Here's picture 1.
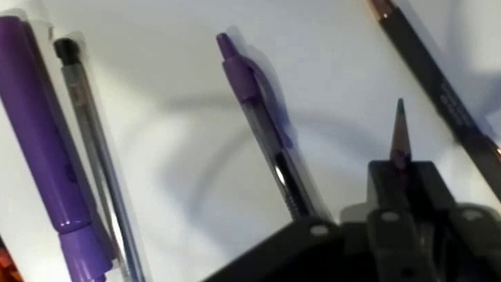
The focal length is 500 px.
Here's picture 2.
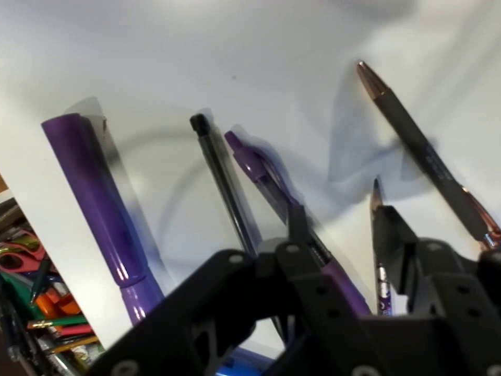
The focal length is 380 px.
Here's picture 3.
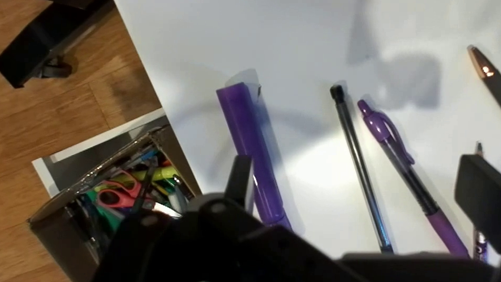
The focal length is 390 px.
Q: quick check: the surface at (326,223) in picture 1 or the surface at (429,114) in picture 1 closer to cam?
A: The surface at (326,223) in picture 1.
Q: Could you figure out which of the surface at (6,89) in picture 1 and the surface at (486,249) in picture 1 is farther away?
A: The surface at (6,89) in picture 1.
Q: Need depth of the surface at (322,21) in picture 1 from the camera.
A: 21.3 cm.
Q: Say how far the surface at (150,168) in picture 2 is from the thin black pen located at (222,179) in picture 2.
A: 4.0 cm.
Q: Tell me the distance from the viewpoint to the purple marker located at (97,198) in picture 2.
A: 19.9 cm.
